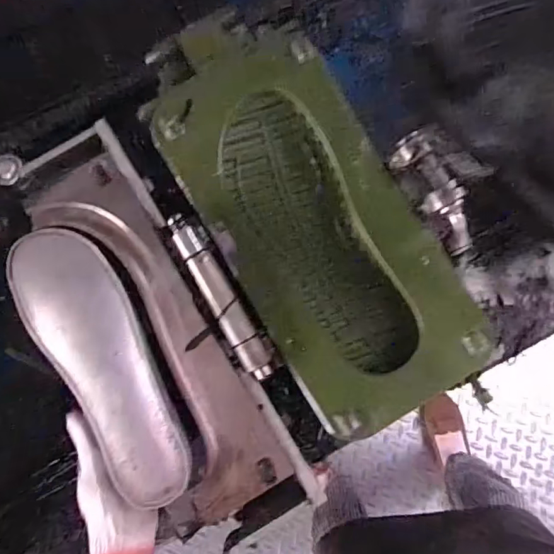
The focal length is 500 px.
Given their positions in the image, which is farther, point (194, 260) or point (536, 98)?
point (194, 260)

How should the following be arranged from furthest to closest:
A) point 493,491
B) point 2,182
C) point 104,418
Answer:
1. point 493,491
2. point 2,182
3. point 104,418

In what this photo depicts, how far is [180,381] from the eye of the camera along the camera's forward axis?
0.424 metres

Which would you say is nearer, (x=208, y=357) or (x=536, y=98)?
(x=536, y=98)

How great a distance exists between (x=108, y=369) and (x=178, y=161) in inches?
7.54

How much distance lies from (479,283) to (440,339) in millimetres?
197

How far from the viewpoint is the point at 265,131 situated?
1.517 ft

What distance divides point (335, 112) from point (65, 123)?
34.8 centimetres

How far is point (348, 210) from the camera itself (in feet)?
1.515

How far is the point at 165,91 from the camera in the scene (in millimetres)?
444

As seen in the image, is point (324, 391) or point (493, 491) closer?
point (324, 391)

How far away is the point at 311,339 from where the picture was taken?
1.465ft

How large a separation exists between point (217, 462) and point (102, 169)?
27.9cm

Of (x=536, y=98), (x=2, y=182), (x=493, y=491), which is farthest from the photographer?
(x=493, y=491)

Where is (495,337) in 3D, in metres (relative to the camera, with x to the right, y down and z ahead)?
(0.257, 0.070, 0.592)

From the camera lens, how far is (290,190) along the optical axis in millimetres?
474

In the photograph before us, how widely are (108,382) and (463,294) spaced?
31.5 cm

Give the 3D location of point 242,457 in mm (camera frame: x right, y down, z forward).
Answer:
(-30, 151, 423)

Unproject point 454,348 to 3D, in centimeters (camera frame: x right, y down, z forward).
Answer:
(15.2, 6.0, 43.0)

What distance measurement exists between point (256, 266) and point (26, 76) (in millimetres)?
361

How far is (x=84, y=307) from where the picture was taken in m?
0.419

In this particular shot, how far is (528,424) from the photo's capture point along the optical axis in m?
1.197

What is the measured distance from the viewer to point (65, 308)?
416mm
